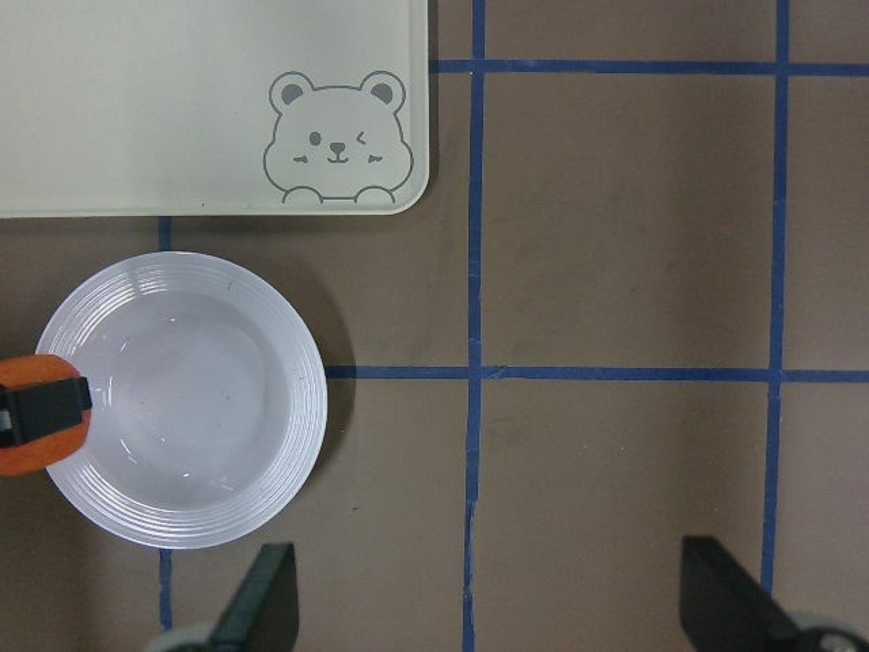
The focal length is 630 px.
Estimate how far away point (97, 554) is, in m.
0.510
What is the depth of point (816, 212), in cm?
49.8
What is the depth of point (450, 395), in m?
0.504
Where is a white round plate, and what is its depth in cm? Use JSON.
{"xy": [200, 363], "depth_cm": 49.8}
